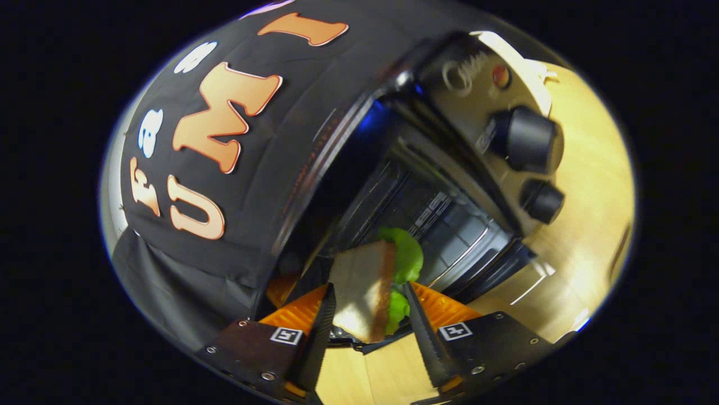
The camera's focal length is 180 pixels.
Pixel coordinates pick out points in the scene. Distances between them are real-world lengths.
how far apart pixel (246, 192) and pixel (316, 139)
0.299 m
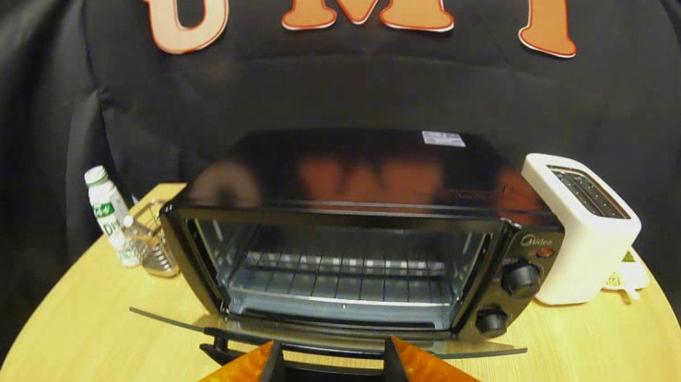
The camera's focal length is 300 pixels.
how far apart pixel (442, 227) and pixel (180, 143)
0.822 m
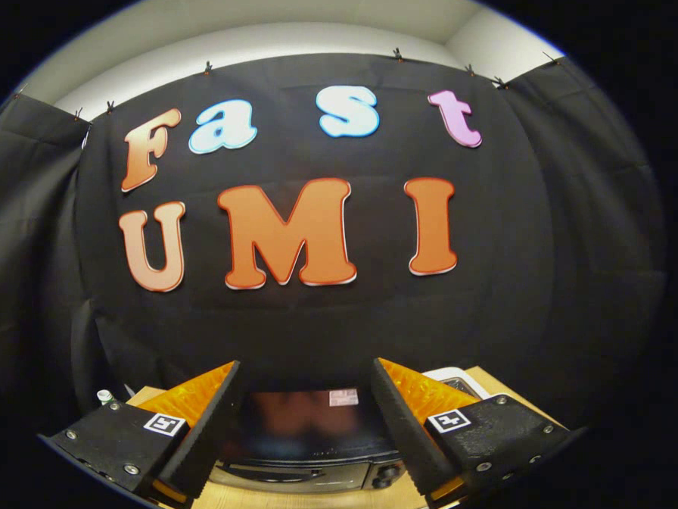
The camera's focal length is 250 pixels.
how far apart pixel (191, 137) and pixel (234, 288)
0.544 m
